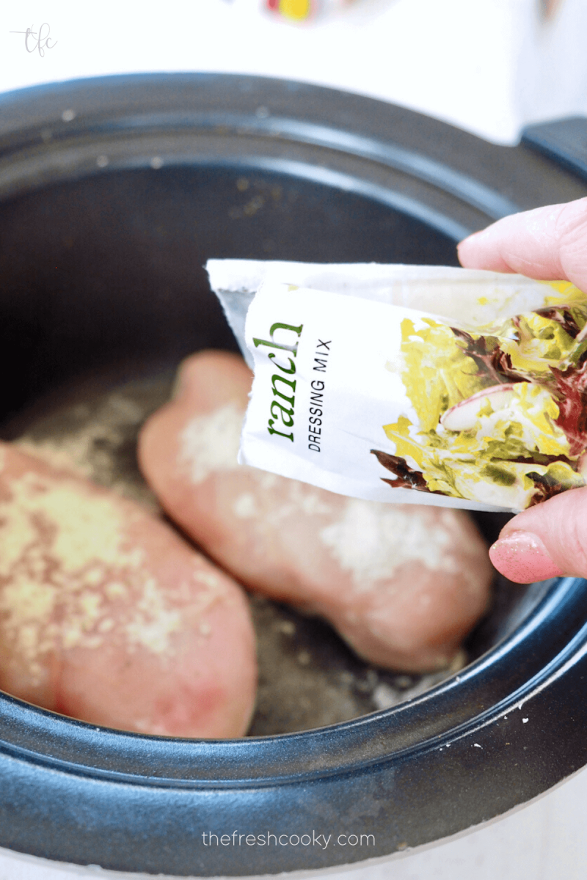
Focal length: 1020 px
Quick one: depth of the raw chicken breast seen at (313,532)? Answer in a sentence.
From the viewpoint of this photo, the raw chicken breast seen at (313,532) is 41.3 centimeters away.
